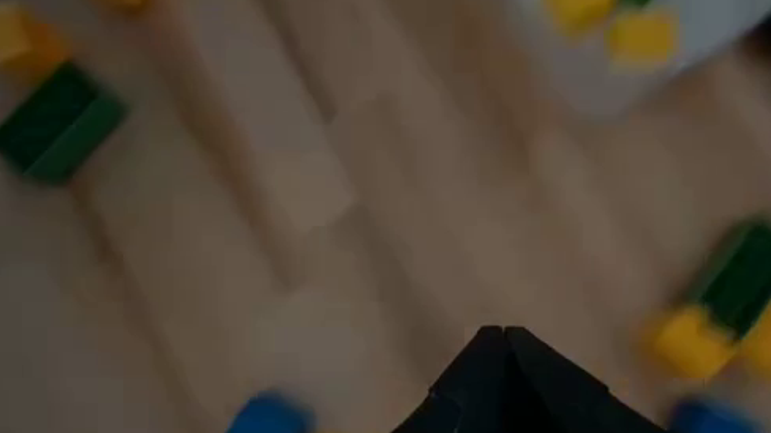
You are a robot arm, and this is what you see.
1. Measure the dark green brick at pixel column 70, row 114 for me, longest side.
Best guess, 63 mm.
